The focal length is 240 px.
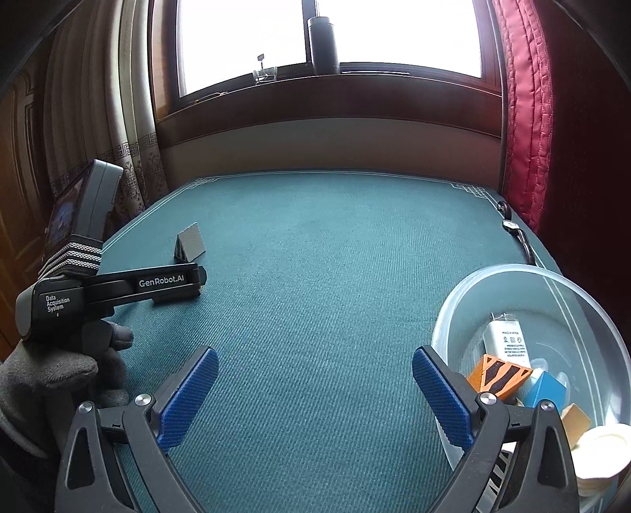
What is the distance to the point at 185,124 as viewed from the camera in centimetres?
56.2

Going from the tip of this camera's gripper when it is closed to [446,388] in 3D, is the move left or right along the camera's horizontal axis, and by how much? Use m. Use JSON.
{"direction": "right", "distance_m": 0.047}

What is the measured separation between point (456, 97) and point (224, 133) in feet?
1.983

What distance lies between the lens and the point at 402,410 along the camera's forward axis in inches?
5.02

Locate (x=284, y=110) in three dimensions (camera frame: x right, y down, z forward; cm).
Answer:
(-8.1, -41.0, 49.4)

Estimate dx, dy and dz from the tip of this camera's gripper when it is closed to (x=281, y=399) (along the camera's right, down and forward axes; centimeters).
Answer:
(-2.4, 4.2, 1.2)

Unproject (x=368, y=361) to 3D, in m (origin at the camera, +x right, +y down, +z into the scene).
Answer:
(0.035, 0.058, 0.159)

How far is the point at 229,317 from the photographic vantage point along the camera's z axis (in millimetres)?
199

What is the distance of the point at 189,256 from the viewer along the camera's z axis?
0.872 ft

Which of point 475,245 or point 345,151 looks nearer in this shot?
point 475,245

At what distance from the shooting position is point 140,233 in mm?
361

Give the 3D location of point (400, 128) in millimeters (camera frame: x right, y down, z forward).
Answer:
(187, -337, 452)

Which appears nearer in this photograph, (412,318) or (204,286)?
(412,318)

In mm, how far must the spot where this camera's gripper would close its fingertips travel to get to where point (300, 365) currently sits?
42

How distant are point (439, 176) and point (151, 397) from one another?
611 mm

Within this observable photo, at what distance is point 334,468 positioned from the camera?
105 millimetres

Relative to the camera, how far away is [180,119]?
21.83 inches

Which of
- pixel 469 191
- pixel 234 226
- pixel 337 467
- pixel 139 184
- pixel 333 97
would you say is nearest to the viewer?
pixel 337 467

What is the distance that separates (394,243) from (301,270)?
4.38 inches

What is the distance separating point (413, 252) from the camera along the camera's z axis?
250 mm

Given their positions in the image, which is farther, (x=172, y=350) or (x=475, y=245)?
(x=475, y=245)

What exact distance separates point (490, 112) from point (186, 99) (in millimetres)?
912

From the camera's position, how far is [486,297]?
16.7cm

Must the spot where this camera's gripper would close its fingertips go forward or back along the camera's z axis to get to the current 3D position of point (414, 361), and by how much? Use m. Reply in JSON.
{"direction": "back", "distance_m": 0.024}

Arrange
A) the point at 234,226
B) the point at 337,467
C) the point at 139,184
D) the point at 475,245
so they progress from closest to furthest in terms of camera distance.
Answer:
the point at 337,467
the point at 475,245
the point at 234,226
the point at 139,184

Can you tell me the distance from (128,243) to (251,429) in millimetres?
396

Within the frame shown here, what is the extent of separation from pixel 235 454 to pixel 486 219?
422mm
